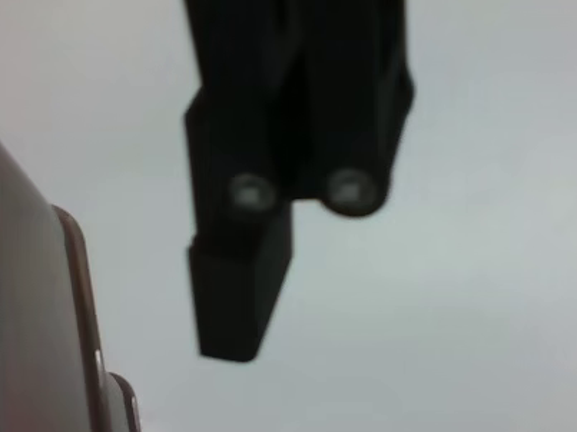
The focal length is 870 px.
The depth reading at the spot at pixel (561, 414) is 422 mm.
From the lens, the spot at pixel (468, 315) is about 440 mm away.
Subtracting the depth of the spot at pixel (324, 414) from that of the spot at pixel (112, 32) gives 84 mm.
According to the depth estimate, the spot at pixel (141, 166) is 479 mm from the camera.
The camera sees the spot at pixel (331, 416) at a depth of 426 mm.
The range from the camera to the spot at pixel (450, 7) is 507 mm.
